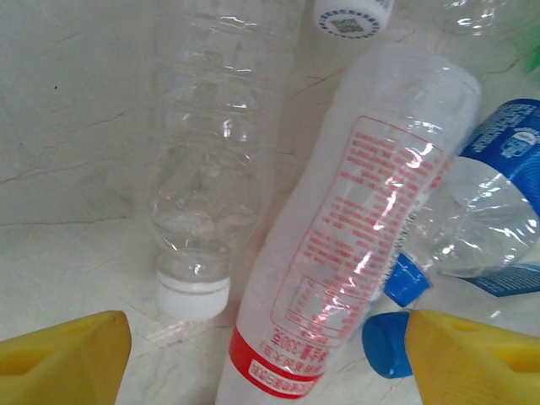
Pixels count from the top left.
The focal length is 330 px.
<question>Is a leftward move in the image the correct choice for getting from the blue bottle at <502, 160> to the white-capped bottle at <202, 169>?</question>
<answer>Yes</answer>
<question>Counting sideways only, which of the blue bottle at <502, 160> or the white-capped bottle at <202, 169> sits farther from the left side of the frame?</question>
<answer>The blue bottle</answer>
